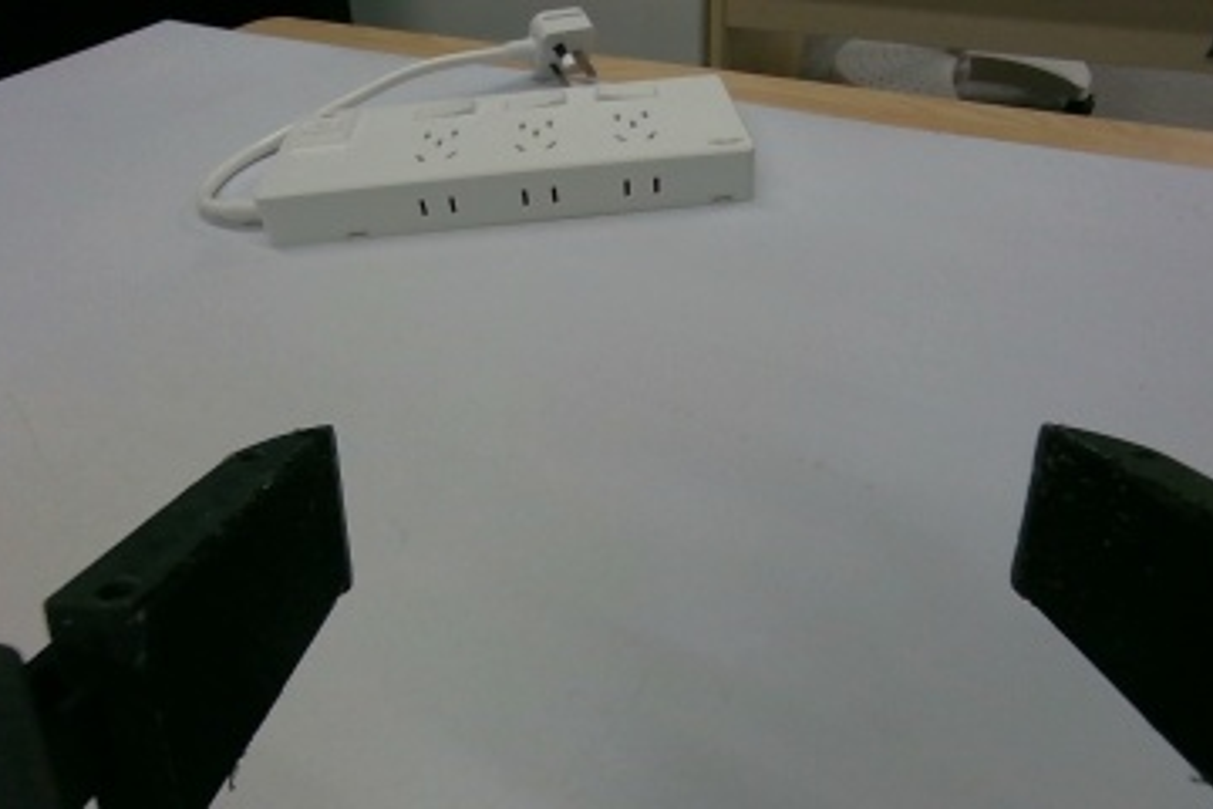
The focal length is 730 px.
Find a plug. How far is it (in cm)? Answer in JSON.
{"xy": [557, 48], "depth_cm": 41.7}
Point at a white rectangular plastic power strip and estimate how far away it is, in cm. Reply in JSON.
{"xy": [584, 150], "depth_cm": 31.1}
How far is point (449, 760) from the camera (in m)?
0.16
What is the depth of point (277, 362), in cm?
26.1
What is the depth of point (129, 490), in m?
0.22
